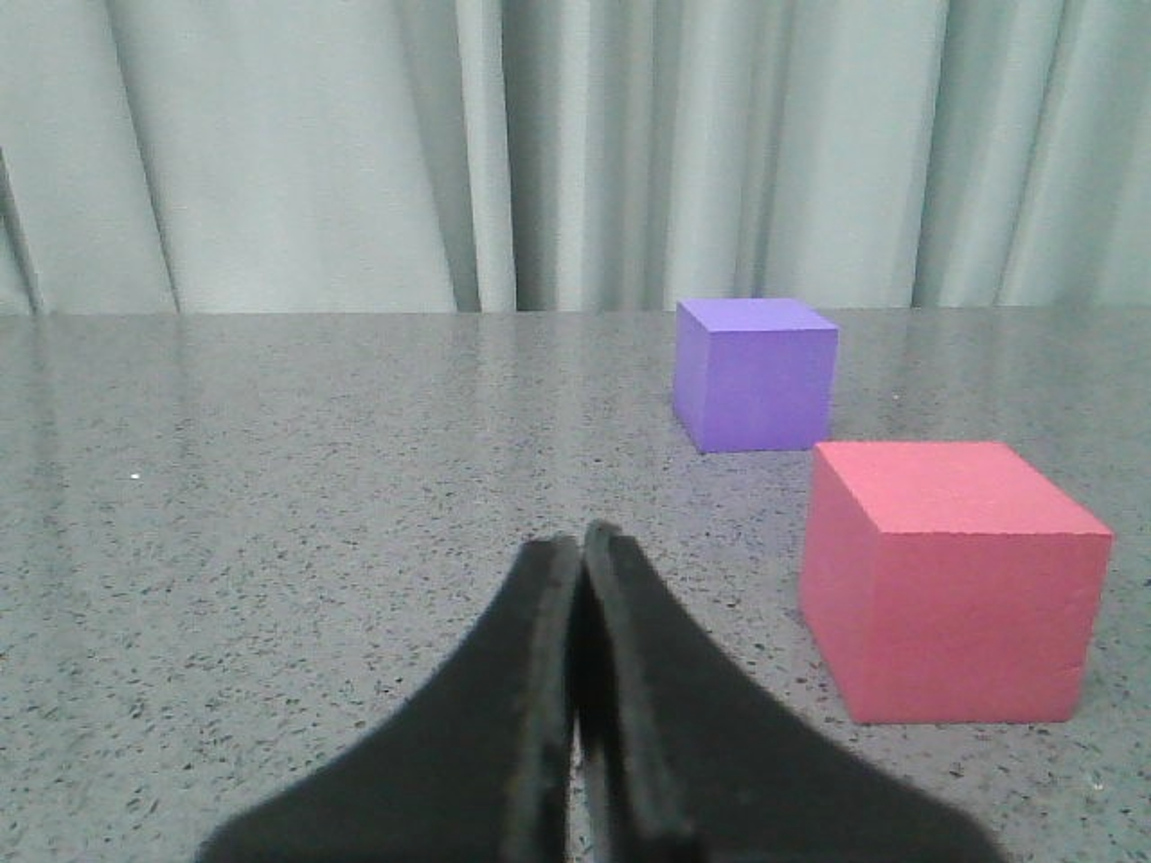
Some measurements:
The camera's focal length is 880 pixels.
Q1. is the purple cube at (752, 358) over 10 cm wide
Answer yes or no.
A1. no

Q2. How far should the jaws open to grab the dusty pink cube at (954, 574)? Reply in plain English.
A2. The dusty pink cube at (954, 574) is roughly 8.6 cm across.

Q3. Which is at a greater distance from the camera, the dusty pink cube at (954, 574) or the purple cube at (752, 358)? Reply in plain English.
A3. Between the dusty pink cube at (954, 574) and the purple cube at (752, 358), the more distant from the lens is the purple cube.

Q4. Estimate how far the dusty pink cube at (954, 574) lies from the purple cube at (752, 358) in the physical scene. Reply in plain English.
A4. Between the purple cube at (752, 358) and the dusty pink cube at (954, 574), the distance is 18.4 cm.

